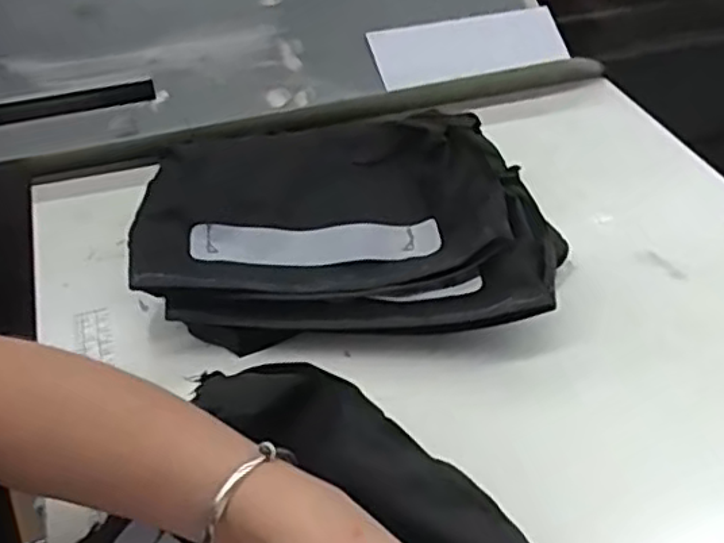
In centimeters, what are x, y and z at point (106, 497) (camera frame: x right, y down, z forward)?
(-10.8, 9.5, 32.4)

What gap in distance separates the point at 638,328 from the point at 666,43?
5.312ft

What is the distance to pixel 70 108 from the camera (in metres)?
0.767

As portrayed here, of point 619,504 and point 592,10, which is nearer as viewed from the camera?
point 619,504

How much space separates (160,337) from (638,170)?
16.12 inches

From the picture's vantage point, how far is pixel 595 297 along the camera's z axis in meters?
0.521

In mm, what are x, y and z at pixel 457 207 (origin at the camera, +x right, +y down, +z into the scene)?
(63, -43, 504)

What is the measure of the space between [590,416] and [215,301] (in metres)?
0.234

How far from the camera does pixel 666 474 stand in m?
0.425

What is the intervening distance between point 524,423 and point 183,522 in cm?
21.3

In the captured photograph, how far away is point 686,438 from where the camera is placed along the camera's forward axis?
441mm

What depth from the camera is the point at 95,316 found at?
514mm

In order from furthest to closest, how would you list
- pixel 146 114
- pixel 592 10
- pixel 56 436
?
pixel 592 10 → pixel 146 114 → pixel 56 436

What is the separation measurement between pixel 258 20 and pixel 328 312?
500mm

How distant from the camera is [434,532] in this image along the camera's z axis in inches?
13.32

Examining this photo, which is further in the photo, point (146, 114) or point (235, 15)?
point (235, 15)

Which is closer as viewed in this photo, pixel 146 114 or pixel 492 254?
pixel 492 254

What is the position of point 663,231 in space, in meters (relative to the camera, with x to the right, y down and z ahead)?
(0.229, -0.031, 0.579)

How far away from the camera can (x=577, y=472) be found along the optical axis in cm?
42.2

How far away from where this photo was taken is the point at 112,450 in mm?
301

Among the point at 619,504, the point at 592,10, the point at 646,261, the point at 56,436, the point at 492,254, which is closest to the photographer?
the point at 56,436

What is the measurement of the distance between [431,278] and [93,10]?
57.6 centimetres

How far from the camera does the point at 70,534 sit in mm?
385
